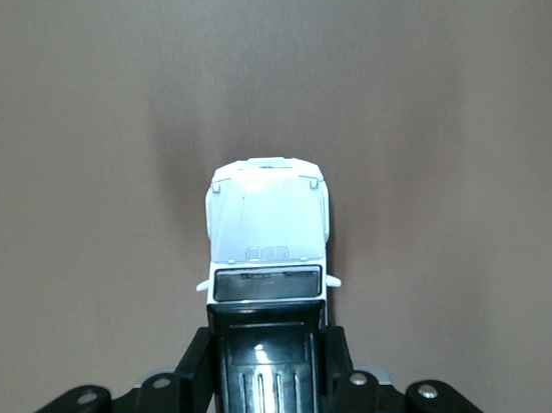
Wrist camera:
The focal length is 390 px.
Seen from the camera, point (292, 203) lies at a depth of 15.3 centimetres.
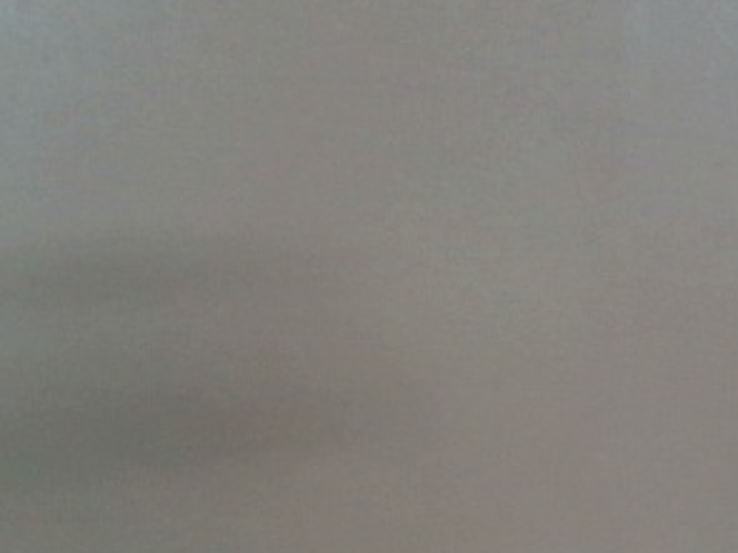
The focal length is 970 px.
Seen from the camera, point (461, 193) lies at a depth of 54.4 centimetres.
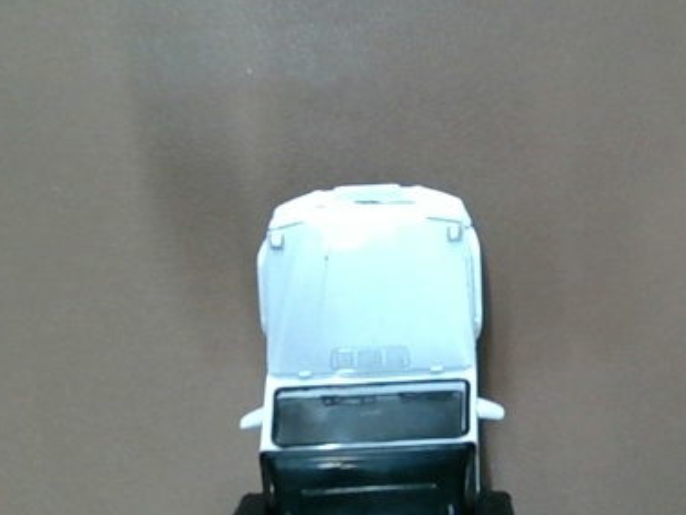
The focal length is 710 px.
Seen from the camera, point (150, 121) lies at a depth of 18.5 centimetres.
